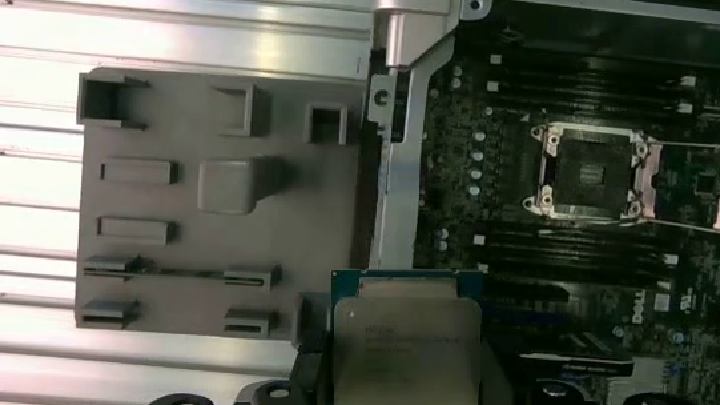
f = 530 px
width of the grey moulded tray (cm)?

Best guess: 21.7 cm.

Work out how far the motherboard is from the camera's viewpoint. (in cm)

I'd estimate 40.8 cm.

What's the spatial distance between the grey moulded tray at (214, 228) and the motherboard at (599, 181) (cm)?

Somewhere around 30.4 cm.

How far is the grey moulded tray from where the picture was taken (cm)?

The grey moulded tray sits about 41.9 cm away.

